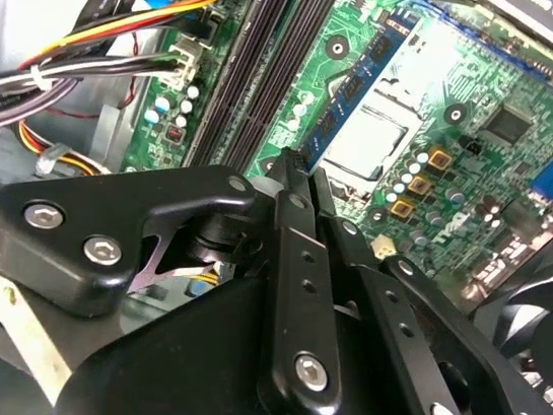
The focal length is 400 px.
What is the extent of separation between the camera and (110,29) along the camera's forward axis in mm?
153

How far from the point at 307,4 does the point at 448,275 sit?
199 millimetres

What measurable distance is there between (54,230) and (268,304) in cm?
4.2

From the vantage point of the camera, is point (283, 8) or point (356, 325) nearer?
point (356, 325)

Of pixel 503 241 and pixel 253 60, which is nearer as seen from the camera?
pixel 253 60

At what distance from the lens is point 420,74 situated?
20.9 cm

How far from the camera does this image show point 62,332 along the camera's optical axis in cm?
6.8

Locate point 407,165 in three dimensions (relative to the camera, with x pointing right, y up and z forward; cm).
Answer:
(7.6, 2.4, 23.4)

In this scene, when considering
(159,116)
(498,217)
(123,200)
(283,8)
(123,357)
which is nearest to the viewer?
(123,357)

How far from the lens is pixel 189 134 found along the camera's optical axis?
228 mm

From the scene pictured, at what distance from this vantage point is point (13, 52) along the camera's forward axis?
0.736ft

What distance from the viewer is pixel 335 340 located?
2.96 inches

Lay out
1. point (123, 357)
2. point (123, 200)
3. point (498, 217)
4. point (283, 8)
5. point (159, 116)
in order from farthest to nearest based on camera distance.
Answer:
point (498, 217) → point (159, 116) → point (283, 8) → point (123, 200) → point (123, 357)

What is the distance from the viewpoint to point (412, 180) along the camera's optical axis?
234 millimetres

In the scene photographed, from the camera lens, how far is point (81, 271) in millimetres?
67

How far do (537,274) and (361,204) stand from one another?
0.322ft

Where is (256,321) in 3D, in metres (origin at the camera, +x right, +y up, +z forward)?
(-0.004, -0.023, 0.080)

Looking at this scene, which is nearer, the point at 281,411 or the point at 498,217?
the point at 281,411

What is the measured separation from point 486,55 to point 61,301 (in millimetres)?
218

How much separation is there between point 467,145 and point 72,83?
0.206m

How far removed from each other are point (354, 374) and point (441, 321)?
0.040 meters

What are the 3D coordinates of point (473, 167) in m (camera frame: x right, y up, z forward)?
(0.116, 0.023, 0.238)

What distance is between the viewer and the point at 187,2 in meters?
0.159
